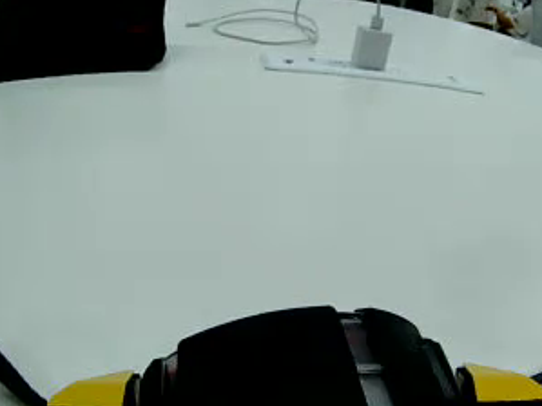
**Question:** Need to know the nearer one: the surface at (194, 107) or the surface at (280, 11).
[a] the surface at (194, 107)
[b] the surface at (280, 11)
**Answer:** [a] the surface at (194, 107)

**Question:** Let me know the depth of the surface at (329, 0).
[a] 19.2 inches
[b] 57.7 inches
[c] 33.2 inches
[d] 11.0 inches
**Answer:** [c] 33.2 inches

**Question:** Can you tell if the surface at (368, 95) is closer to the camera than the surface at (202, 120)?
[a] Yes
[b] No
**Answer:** [b] No

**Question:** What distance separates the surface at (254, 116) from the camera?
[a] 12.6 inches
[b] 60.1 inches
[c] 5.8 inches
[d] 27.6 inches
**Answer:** [a] 12.6 inches

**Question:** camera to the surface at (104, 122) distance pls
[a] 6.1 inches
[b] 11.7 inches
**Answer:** [b] 11.7 inches

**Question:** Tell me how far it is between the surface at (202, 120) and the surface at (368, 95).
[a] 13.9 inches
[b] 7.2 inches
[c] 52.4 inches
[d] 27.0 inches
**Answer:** [b] 7.2 inches

